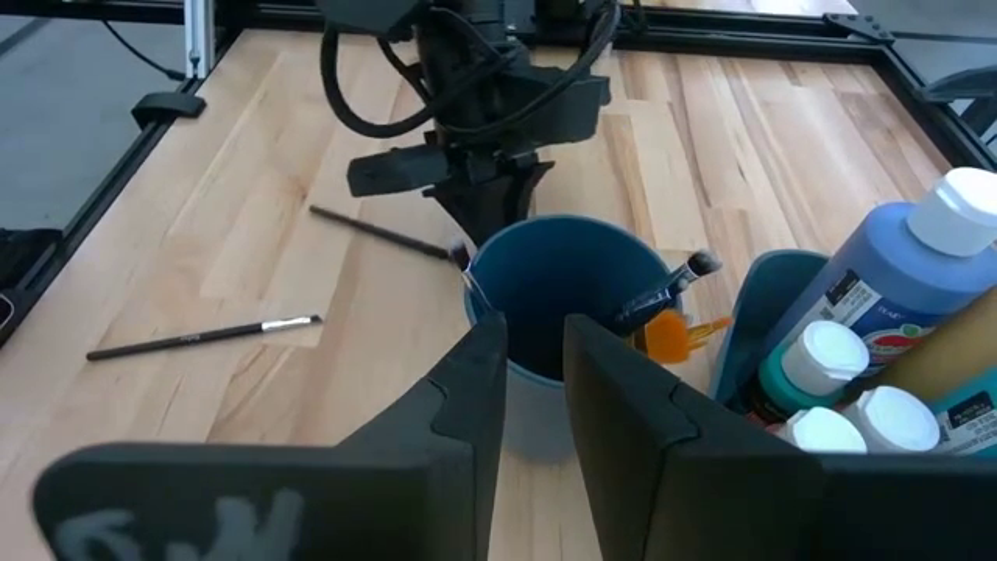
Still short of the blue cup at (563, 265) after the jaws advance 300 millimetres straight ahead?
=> no
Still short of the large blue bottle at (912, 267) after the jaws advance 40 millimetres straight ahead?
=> yes
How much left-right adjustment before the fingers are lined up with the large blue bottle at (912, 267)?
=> 6.0 inches to the right to line up with the large blue bottle at (912, 267).
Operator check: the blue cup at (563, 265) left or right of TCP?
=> Right for the blue cup at (563, 265).
